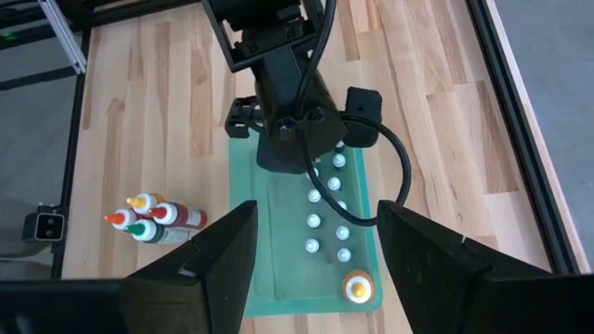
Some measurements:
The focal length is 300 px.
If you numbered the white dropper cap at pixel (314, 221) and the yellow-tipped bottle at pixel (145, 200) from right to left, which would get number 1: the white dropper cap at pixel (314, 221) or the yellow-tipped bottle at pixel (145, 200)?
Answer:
the white dropper cap
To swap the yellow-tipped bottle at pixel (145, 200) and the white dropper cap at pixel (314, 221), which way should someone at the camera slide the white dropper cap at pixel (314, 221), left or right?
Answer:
left
